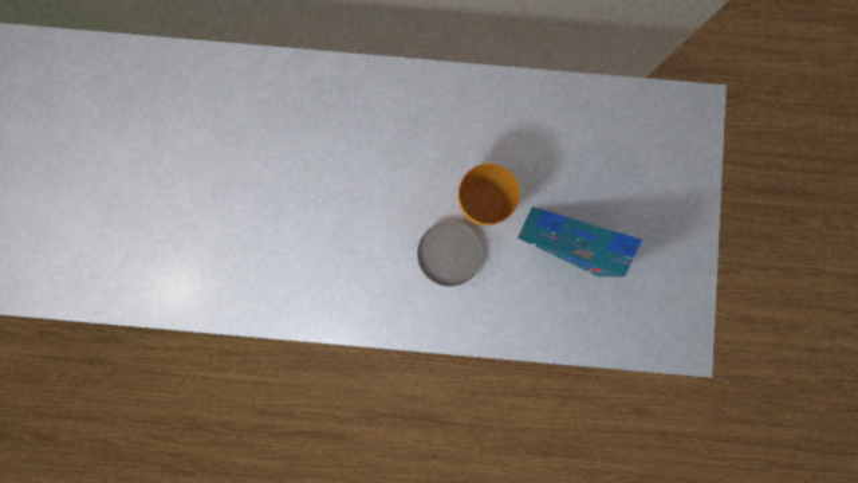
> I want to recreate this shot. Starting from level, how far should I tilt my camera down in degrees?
86
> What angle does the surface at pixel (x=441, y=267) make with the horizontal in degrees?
0
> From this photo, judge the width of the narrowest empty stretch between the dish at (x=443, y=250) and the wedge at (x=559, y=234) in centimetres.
7
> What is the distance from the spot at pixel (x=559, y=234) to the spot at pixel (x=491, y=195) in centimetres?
13
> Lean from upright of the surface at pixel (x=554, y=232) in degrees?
51
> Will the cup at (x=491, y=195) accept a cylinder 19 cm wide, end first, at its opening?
No
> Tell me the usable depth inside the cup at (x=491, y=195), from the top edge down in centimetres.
9
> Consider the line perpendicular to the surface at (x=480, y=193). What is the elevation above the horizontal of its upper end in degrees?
90
